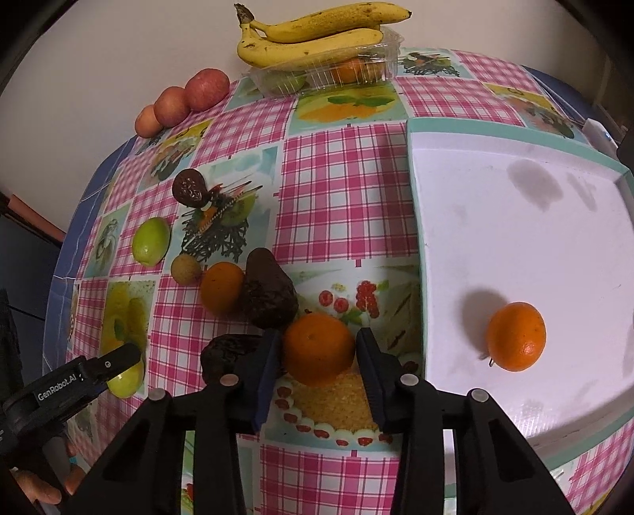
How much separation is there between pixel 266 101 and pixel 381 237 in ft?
0.830

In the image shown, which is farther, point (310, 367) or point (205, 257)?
point (205, 257)

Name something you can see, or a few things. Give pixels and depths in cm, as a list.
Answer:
- tray (515, 222): 12.2 cm

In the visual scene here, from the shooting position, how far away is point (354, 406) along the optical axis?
12.4 cm

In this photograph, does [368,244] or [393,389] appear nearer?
[393,389]

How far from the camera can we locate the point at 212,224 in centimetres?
20.1

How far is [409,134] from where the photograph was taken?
5.23 inches

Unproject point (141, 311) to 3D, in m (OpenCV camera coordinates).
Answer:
(-0.173, 0.039, 0.195)

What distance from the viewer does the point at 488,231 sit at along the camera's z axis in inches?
5.00

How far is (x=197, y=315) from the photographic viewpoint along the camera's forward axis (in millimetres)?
173

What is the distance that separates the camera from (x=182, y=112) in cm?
30.8

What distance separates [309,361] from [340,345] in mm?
17

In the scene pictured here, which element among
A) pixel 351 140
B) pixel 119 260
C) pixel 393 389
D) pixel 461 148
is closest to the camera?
pixel 393 389

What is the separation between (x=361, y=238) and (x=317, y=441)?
5.20 inches

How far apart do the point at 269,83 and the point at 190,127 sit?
6.41 inches

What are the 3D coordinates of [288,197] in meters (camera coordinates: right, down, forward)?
(-0.022, -0.059, 0.185)

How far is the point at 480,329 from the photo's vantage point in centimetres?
11.3

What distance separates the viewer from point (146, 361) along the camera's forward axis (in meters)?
0.174
